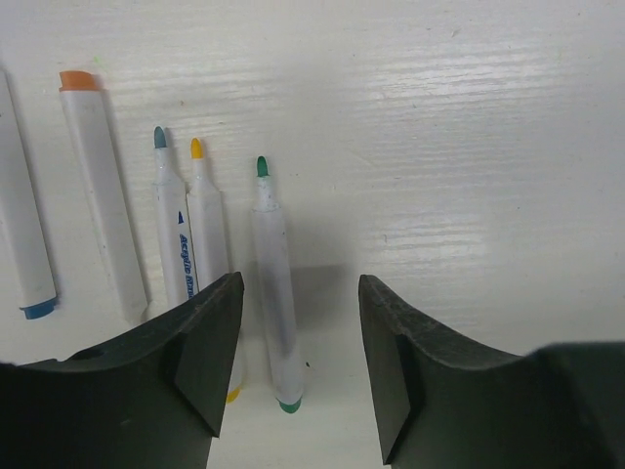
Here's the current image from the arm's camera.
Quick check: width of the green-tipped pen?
0.013 metres
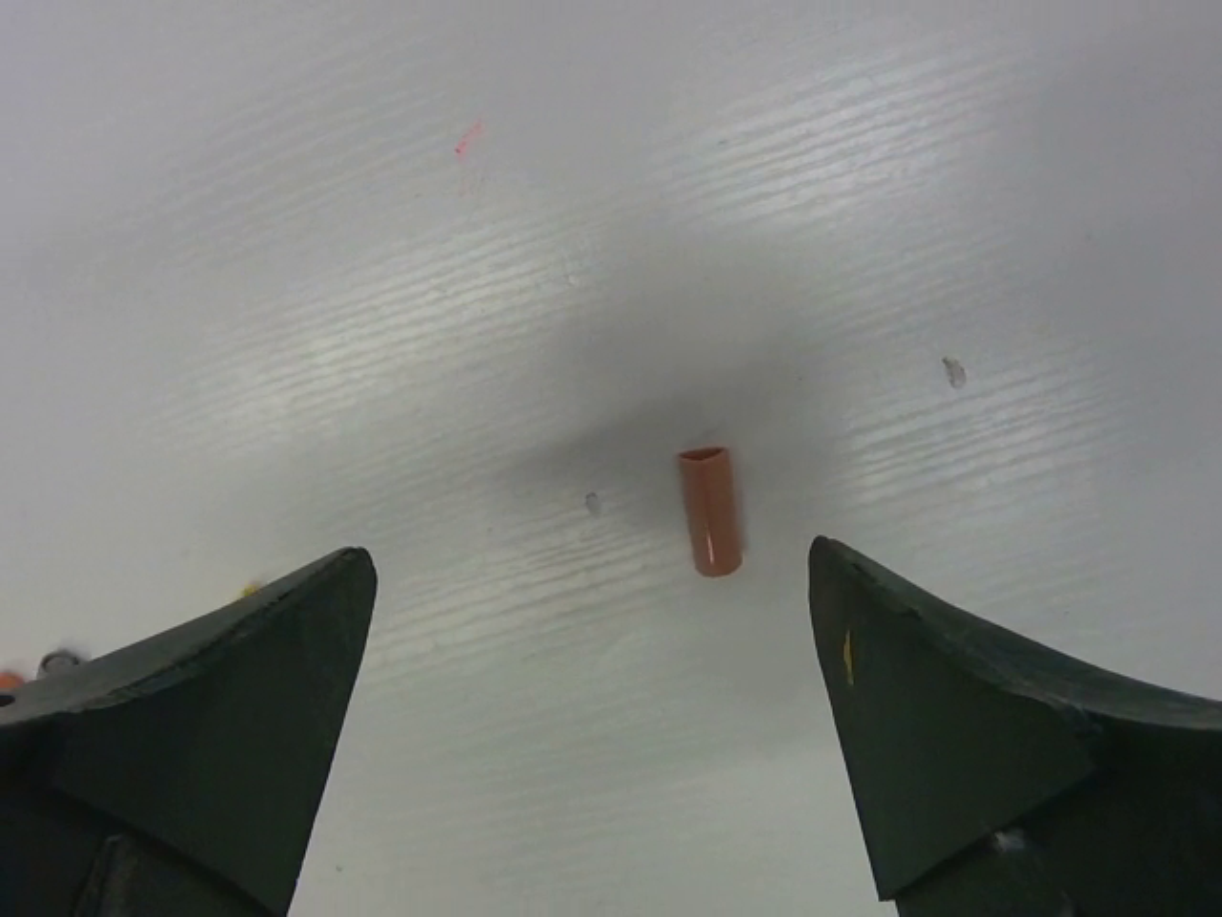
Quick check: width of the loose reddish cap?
0.013 metres
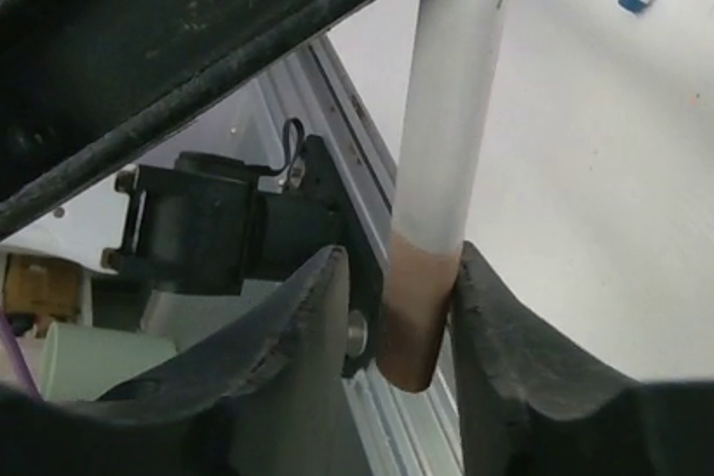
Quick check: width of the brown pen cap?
0.011 metres
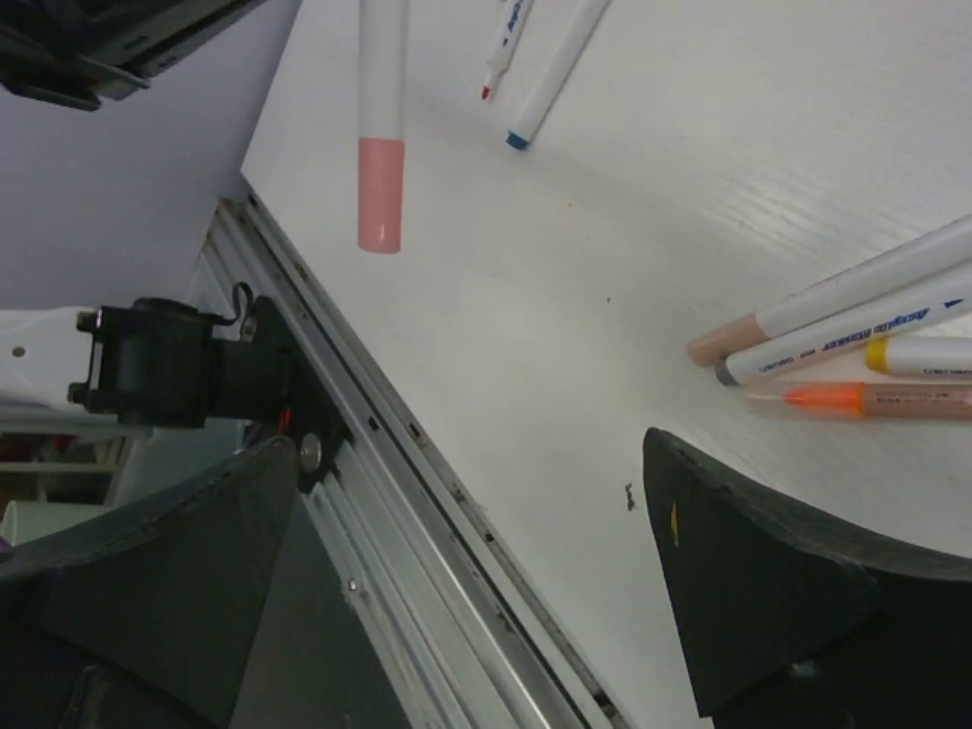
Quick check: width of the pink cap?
0.011 metres
